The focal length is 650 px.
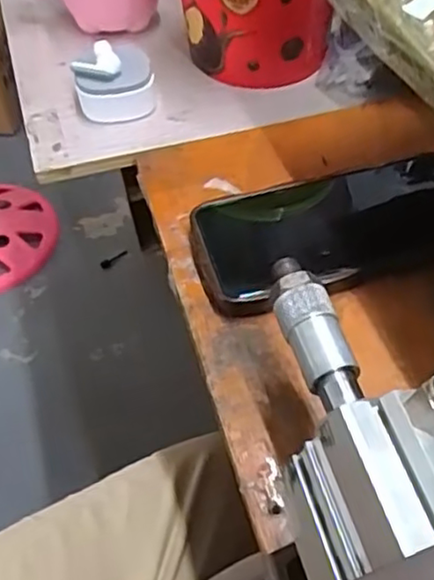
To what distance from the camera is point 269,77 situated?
46.9 cm

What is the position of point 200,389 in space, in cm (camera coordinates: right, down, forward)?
(-2.9, 18.6, 122.6)

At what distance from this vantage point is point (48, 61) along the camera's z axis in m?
0.526

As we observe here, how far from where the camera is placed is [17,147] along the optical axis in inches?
63.39

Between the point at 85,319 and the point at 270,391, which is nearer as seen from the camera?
the point at 270,391

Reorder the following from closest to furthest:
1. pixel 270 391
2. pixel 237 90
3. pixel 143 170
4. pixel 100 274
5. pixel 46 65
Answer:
1. pixel 270 391
2. pixel 143 170
3. pixel 237 90
4. pixel 46 65
5. pixel 100 274

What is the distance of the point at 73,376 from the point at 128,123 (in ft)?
2.663

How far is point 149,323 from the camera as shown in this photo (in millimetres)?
1201

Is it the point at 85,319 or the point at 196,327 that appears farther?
the point at 85,319

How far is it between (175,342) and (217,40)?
78.7 centimetres

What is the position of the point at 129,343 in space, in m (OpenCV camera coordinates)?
(-0.155, 0.097, 1.197)

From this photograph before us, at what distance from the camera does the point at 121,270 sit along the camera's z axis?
4.362 ft

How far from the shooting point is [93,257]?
136.0 centimetres

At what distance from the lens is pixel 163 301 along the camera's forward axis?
1233 millimetres

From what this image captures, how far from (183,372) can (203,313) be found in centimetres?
88.1

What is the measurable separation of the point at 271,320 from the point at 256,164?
0.408 feet

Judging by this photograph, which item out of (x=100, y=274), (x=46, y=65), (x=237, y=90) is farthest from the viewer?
(x=100, y=274)

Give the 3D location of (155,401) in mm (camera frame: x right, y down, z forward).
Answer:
(-113, 208, 1230)

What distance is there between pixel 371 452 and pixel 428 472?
0.020 m

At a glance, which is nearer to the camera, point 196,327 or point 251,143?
point 196,327

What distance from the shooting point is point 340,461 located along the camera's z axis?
211mm

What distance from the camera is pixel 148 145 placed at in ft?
1.461

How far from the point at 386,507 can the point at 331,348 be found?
0.066 m
